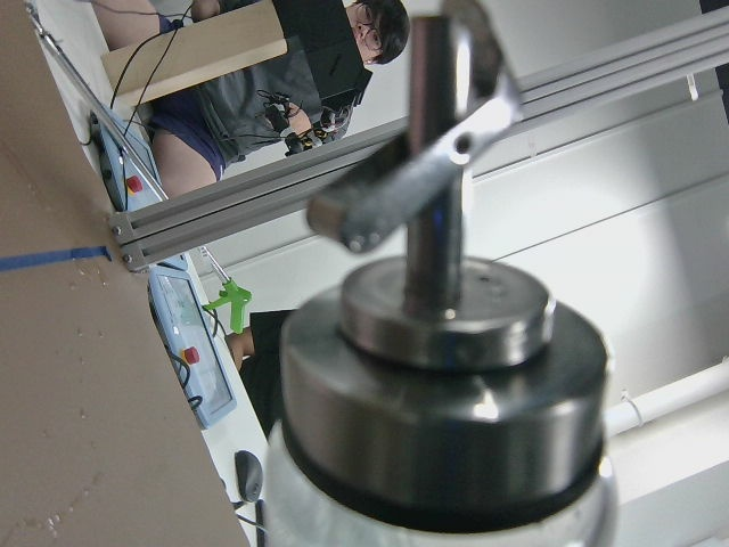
nearer to lens (the spot at pixel column 60, row 220 / the spot at pixel column 7, row 209): the spot at pixel column 7, row 209
nearer to lens (the spot at pixel column 201, row 513 / the spot at pixel column 80, row 108): the spot at pixel column 201, row 513
